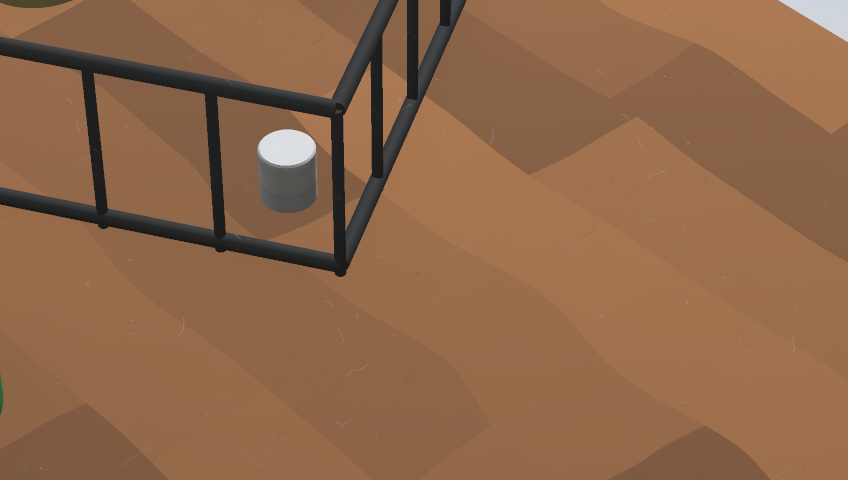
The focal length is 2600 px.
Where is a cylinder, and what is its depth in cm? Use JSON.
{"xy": [287, 171], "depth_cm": 103.8}
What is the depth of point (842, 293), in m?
1.022
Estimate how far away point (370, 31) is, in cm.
100.0
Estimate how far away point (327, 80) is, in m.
1.116
